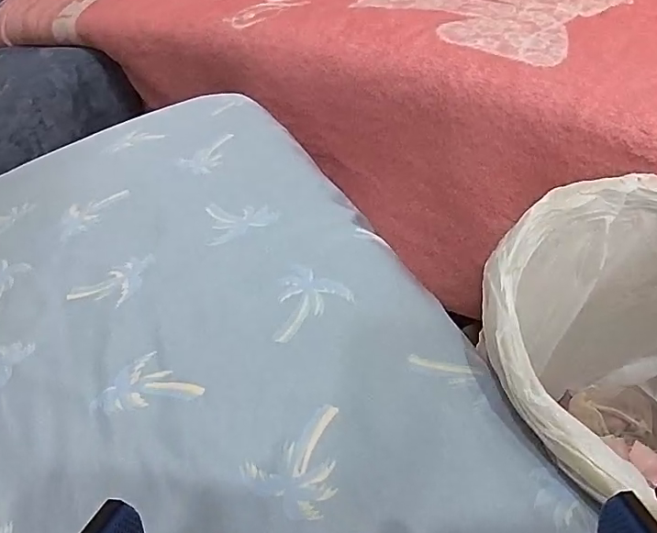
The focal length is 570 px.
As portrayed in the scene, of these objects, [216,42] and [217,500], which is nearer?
[217,500]

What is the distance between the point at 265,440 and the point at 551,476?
0.391 ft

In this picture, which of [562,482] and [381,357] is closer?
[562,482]

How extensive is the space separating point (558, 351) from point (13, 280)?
0.376m

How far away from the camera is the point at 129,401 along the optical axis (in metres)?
0.253

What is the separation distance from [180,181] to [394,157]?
0.578ft

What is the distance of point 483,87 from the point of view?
38.0 cm

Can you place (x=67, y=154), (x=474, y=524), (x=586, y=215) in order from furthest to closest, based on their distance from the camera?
(x=67, y=154), (x=586, y=215), (x=474, y=524)

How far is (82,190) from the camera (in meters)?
0.401

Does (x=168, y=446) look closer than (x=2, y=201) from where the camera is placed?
Yes

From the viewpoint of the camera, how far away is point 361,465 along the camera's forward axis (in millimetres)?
216

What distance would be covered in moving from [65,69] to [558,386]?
721 millimetres

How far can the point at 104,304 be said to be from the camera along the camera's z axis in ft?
1.004

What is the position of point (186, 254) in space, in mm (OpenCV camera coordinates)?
(-84, -8, 327)

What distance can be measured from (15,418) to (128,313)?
0.281 ft

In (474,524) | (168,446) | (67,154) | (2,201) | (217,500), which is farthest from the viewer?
(67,154)

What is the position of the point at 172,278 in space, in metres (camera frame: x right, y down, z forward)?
(-0.089, 0.005, 0.314)

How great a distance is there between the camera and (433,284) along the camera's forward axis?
0.494 m

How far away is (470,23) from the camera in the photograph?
1.434 ft

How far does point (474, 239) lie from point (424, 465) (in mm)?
260

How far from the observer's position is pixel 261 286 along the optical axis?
29.9 centimetres

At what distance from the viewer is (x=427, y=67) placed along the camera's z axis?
403 millimetres

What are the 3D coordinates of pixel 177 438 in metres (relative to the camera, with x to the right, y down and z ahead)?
(-0.068, 0.074, 0.236)
